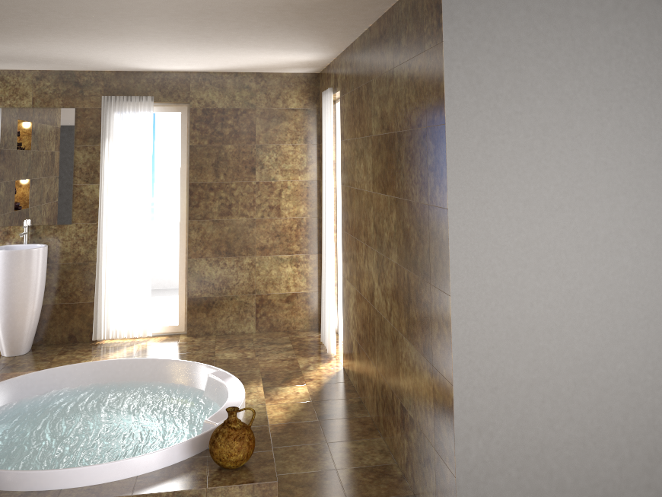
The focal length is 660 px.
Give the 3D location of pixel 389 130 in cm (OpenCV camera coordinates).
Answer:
(33, -66, 372)

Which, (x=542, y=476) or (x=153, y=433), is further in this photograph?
(x=153, y=433)

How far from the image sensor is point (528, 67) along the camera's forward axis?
2.78m

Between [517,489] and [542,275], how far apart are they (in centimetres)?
86

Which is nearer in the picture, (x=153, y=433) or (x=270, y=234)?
(x=153, y=433)

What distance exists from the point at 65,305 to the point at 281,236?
80.5 inches

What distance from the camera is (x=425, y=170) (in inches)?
121

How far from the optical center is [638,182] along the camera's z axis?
293cm

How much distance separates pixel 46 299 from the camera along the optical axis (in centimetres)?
630

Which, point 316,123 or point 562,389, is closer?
point 562,389

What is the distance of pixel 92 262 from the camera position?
6.32 m

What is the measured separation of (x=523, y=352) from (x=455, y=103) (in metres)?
1.08

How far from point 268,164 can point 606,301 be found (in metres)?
4.05

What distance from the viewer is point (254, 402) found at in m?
4.50

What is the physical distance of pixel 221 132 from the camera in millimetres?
6335

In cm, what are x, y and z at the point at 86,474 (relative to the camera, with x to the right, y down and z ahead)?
(-115, 103, 347)

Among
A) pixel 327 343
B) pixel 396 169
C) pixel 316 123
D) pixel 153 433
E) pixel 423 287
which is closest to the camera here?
pixel 423 287

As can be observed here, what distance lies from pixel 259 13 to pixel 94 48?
1.81m

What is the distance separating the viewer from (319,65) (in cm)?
589

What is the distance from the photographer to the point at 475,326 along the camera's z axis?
9.47 ft

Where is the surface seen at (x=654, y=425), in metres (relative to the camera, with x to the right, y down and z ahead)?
(1.39, 0.74, 3.07)

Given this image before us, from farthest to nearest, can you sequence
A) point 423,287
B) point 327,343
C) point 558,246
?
point 327,343, point 423,287, point 558,246

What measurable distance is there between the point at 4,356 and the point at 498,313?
15.5 ft
